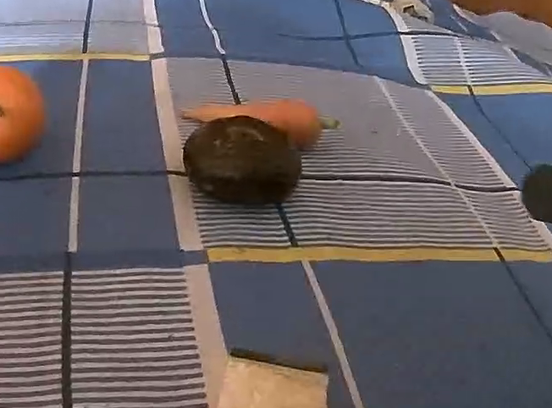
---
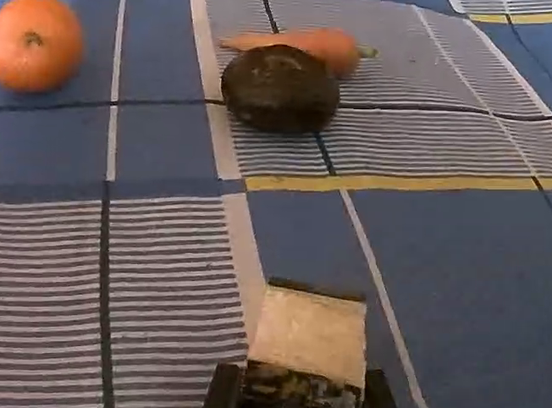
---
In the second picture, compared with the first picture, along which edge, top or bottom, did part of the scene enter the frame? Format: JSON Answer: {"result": "bottom"}
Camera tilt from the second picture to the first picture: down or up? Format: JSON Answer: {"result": "up"}
